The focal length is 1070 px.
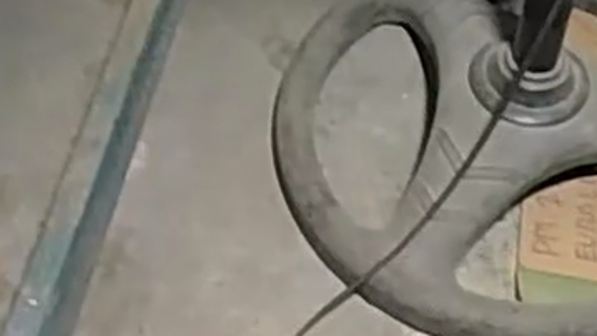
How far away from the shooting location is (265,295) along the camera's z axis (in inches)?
33.65

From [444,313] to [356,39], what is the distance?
0.995ft

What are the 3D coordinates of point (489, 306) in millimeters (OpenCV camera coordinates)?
(144, 105, 803)

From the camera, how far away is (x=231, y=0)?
1.042 meters

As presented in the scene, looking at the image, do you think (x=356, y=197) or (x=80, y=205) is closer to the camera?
(x=80, y=205)

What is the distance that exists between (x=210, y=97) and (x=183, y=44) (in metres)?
0.069

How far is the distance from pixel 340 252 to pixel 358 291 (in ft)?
0.116

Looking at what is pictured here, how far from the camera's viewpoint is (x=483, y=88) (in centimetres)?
85.6

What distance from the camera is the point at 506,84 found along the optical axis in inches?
32.97

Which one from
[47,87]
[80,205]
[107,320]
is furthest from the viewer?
[47,87]

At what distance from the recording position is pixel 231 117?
95.6cm

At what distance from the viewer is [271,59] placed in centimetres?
99.3

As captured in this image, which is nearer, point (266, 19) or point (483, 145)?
point (483, 145)

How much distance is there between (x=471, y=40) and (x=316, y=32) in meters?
0.155

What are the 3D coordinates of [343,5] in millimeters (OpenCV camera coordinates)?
(42, -152, 1005)

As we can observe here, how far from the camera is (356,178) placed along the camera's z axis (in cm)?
91.1

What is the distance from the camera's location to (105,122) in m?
0.808

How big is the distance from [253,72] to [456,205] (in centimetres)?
25.3

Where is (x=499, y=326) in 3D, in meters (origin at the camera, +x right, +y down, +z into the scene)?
(0.150, 0.119, 0.794)

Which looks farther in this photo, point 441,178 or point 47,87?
point 47,87

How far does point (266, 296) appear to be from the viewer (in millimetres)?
854

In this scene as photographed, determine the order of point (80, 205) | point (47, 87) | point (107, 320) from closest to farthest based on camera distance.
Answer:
point (80, 205)
point (107, 320)
point (47, 87)

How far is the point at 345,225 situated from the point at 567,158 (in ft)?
0.622
